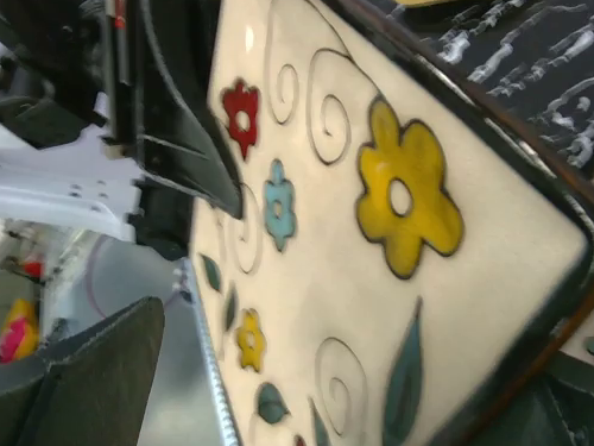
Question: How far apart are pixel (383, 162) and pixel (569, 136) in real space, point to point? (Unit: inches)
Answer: Approx. 13.7 inches

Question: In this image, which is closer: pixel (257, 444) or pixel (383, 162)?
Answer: Pixel (383, 162)

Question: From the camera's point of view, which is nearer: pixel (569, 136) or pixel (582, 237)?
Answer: Pixel (582, 237)

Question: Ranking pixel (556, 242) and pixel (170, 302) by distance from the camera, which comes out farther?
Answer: Pixel (170, 302)

